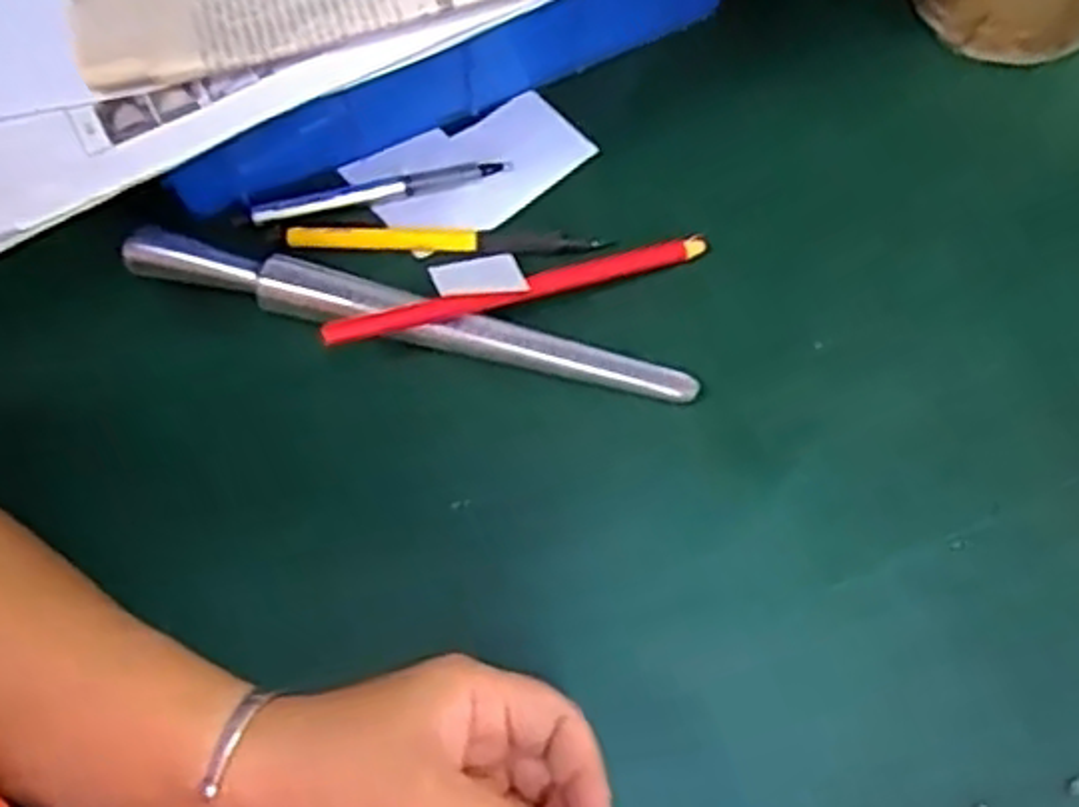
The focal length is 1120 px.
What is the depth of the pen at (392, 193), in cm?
51.3
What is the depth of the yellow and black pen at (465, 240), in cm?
50.1
